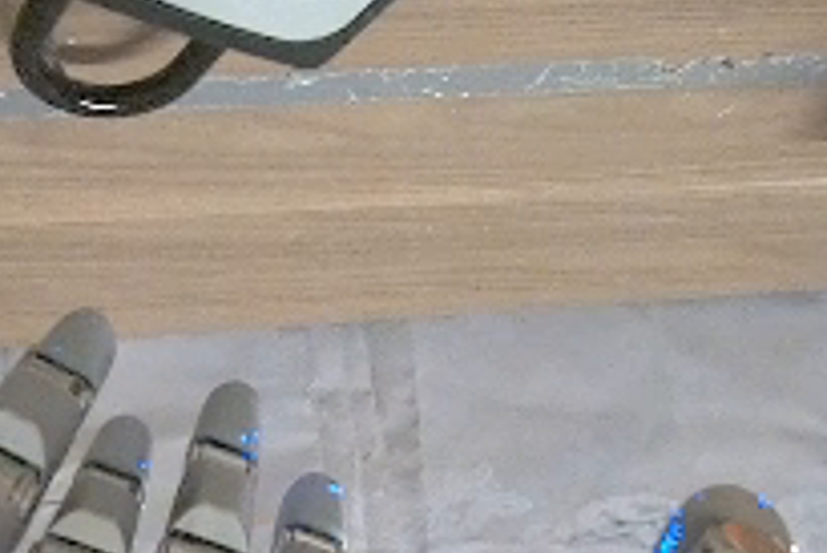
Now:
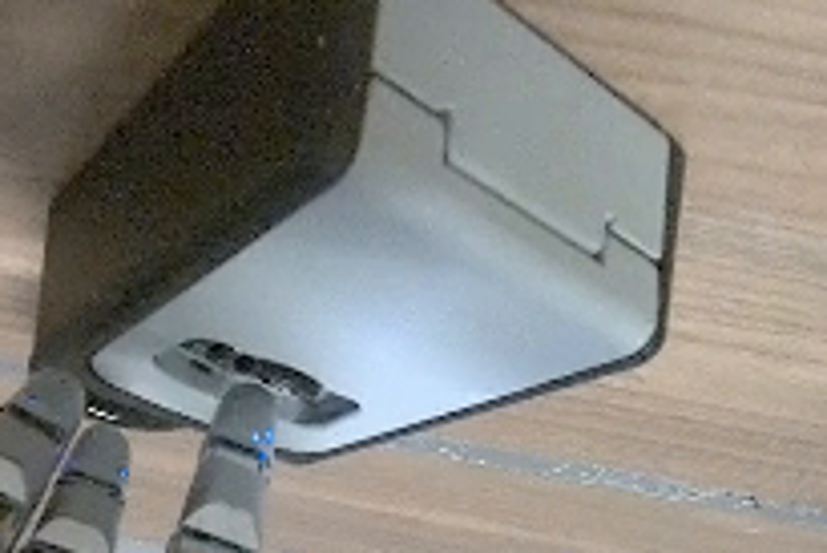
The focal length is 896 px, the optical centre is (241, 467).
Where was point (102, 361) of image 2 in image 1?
out of view
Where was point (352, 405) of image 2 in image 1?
out of view
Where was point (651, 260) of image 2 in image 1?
out of view
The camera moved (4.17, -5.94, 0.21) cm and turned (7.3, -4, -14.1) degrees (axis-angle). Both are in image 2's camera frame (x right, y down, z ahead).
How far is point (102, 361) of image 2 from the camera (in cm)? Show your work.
In image 1: out of view, so can't triangulate
Depth by eye: about 20.3 cm
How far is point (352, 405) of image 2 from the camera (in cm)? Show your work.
In image 1: out of view, so can't triangulate
Depth by eye: about 20.8 cm
